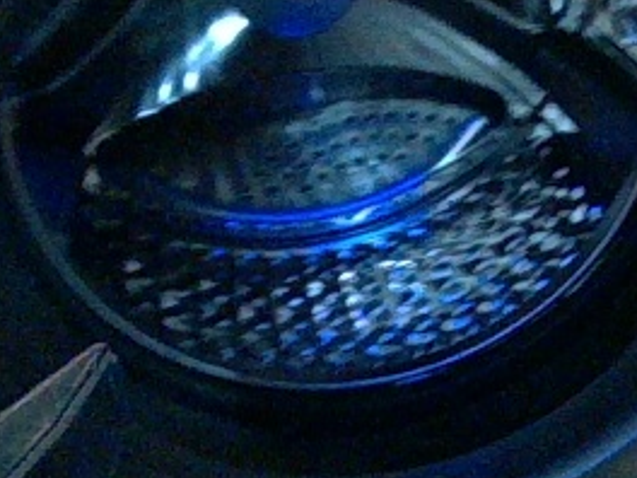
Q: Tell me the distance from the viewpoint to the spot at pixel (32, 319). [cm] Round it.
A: 41 centimeters
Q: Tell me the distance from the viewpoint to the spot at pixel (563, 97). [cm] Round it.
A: 82 centimeters
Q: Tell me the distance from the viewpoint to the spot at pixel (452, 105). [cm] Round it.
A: 84 centimeters
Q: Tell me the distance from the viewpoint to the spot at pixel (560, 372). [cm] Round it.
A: 49 centimeters
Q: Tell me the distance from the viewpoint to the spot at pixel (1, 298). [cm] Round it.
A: 39 centimeters
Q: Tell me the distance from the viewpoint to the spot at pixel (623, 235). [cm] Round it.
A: 49 centimeters
